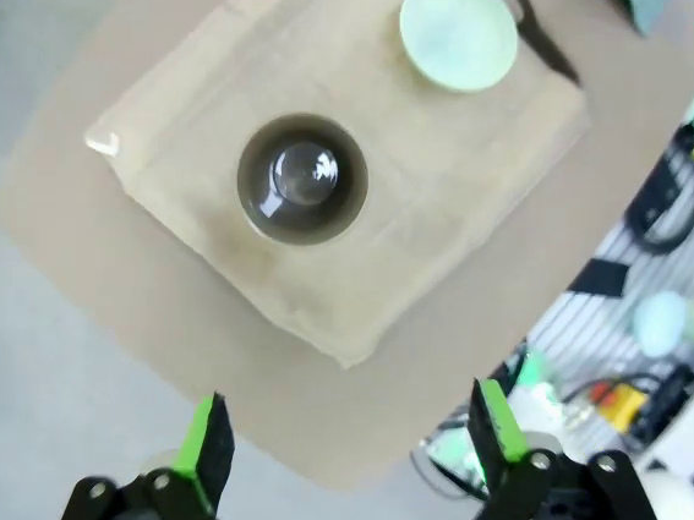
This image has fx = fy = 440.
A string stretched from the spot at pixel (198,28) to the spot at pixel (381,16) would measure 18 cm.
Along the camera's viewing axis, the spot at pixel (198,28) is 39 cm out.
From where the picture was taken, the spot at pixel (327,513) is about 147 cm away.
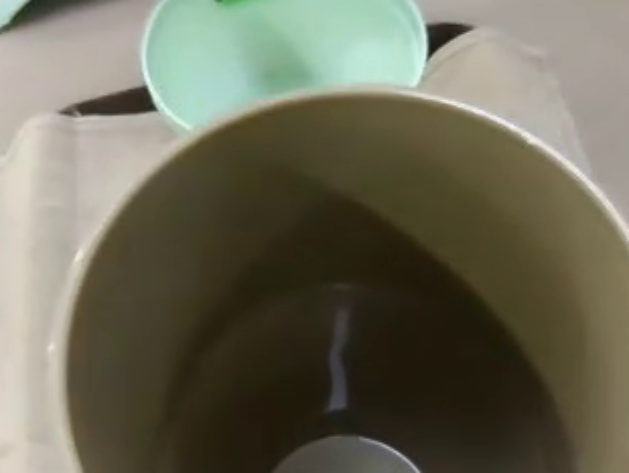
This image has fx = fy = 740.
A string stretched from the spot at pixel (161,84) to the spot at pixel (388,33) would measure 10 cm.
Along the camera's viewing axis, the spot at pixel (609,86) is 43 cm out.
From where the picture was taken, the spot at pixel (388,33) is about 30 cm away.
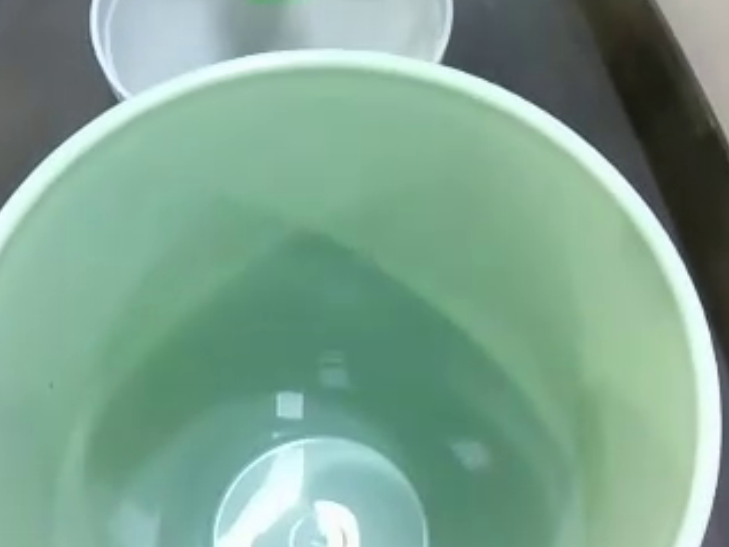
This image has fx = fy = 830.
A string stretched from the spot at pixel (281,412) to the spot at pixel (592,417) would measure 7 cm.
Along the camera's viewing axis, the spot at pixel (677,5) is 34 cm out.
From where the picture was taken, the spot at pixel (21,145) is about 28 cm away.
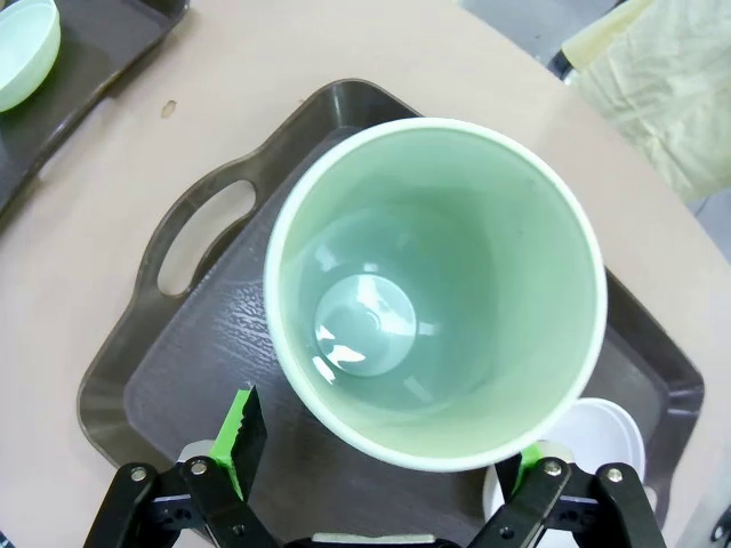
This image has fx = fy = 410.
A string stretched from the spot at pixel (512,259) to the spot at pixel (316,64) would measure 24 cm.
Along the camera's viewing axis, the spot at pixel (252,251) is 25 cm out.
From where the picture was taken, the spot at pixel (316,64) is about 28 cm away.
